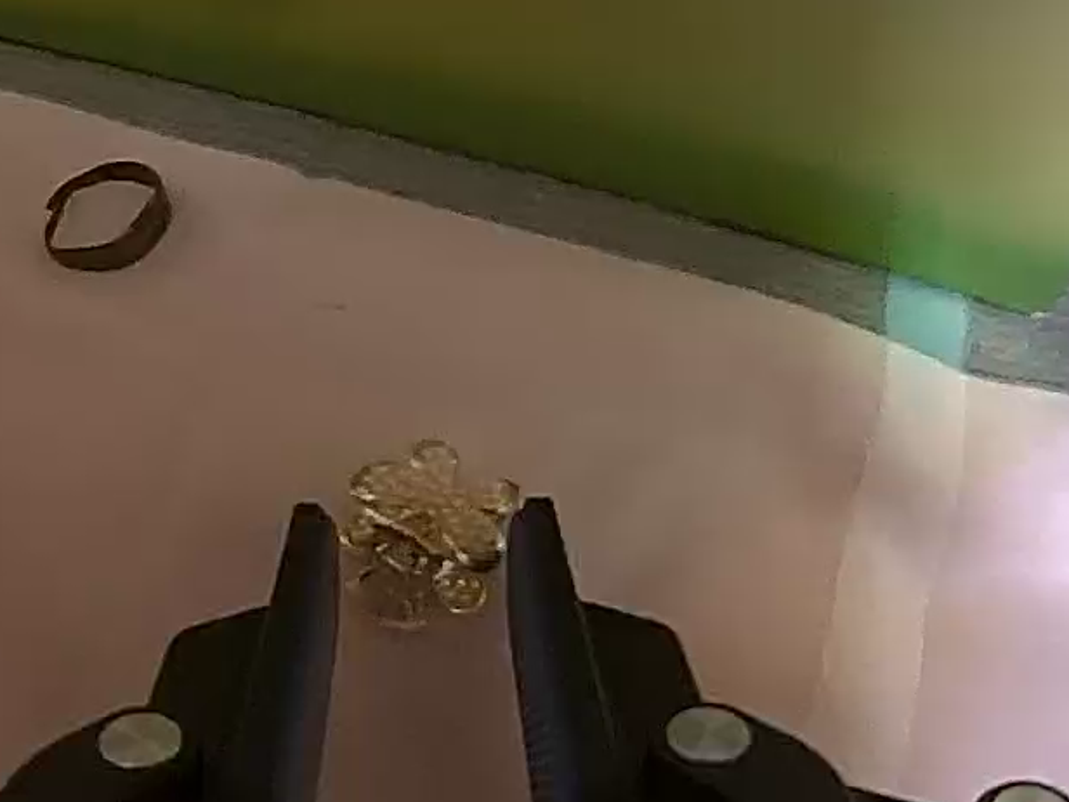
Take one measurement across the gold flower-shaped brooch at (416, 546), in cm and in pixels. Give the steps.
Real span ≈ 2.5 cm
Opposite edges: (395, 622), (447, 444)
Span in the image = √((447 − 395)² + (622 − 444)²) = 185 px
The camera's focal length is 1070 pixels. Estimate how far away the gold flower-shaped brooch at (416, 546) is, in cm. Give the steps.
Distance from the camera = focal length × real span / span in the image = 1070 × 2.5 / 185 = 14.5 cm
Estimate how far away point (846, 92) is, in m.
0.139
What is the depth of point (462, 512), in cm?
13.7
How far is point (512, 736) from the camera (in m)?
0.127
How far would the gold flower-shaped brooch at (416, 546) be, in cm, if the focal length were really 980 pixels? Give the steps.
Distance from the camera = focal length × real span / span in the image = 980 × 2.5 / 185 = 13.2 cm
